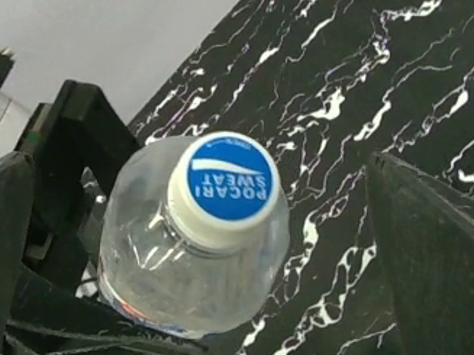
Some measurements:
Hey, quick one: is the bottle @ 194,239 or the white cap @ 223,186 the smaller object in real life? The white cap
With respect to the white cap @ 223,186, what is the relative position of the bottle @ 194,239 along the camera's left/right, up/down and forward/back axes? Left by 0.8 centimetres, down by 1.7 centimetres and forward by 0.6 centimetres
